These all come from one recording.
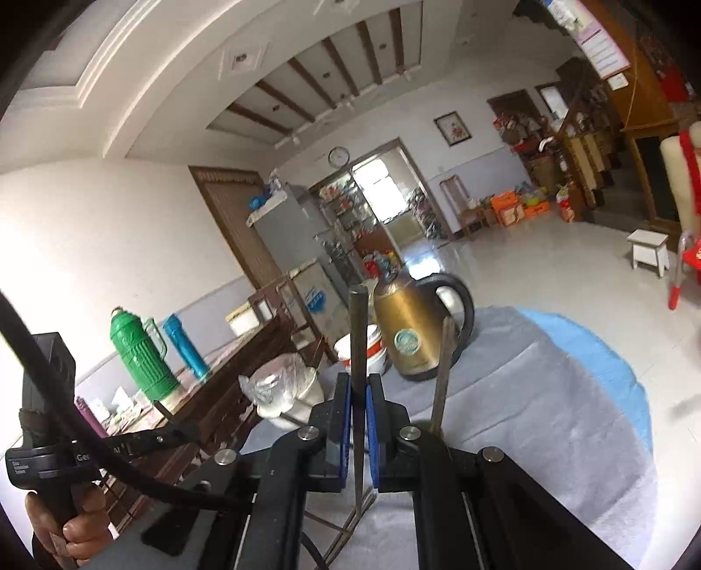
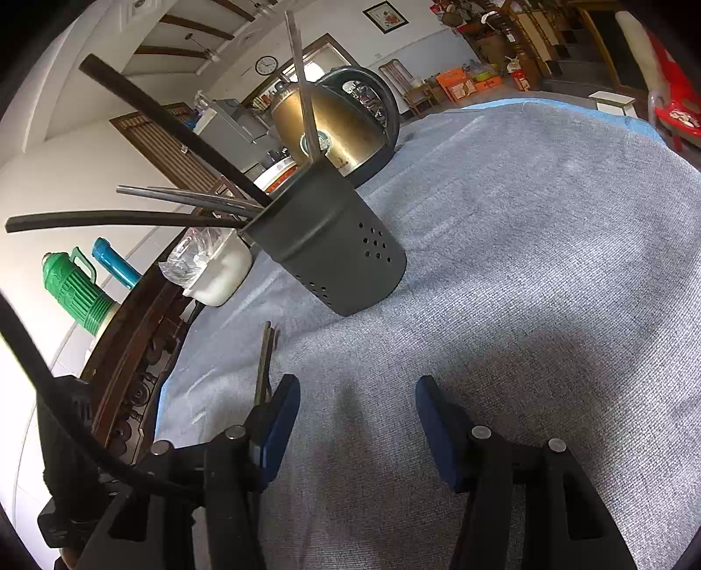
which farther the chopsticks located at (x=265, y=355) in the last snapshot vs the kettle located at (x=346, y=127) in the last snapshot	The kettle
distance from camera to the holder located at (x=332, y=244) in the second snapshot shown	0.16 metres
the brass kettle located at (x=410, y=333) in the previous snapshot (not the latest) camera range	0.51 metres
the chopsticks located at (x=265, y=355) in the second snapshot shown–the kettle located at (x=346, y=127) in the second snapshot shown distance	0.35 metres
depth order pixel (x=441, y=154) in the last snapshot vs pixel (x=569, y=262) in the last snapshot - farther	Pixel (x=441, y=154) in the last snapshot
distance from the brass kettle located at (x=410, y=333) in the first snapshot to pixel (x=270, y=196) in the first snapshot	2.95 metres
